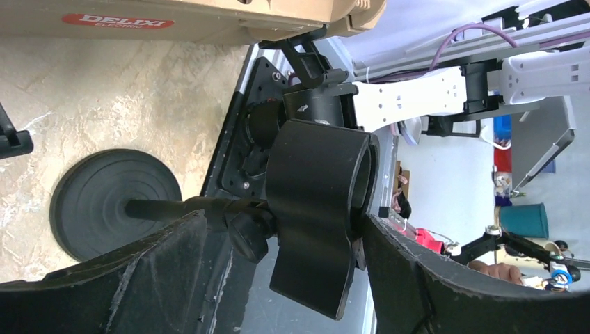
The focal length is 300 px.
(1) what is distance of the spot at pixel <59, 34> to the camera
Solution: 23.1 cm
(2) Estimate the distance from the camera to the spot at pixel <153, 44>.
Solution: 30.6 cm
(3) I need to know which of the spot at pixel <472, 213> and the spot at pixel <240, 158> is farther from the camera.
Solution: the spot at pixel <472, 213>
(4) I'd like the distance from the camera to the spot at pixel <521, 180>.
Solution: 59.1 cm
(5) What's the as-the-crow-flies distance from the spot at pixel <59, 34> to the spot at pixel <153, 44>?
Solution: 8.7 cm
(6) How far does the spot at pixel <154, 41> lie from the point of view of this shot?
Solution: 30.7 cm
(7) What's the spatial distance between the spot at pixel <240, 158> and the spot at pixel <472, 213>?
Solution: 248.8 cm
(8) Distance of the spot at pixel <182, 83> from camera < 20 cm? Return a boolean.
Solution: false
